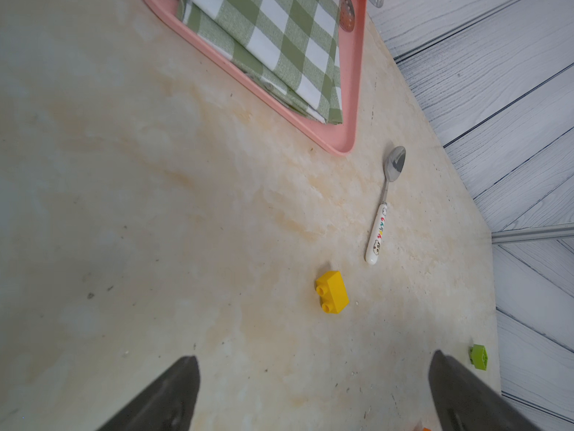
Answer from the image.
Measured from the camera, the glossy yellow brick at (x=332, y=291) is 22.2 centimeters away.
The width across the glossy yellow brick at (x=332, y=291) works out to 2.6 centimeters.
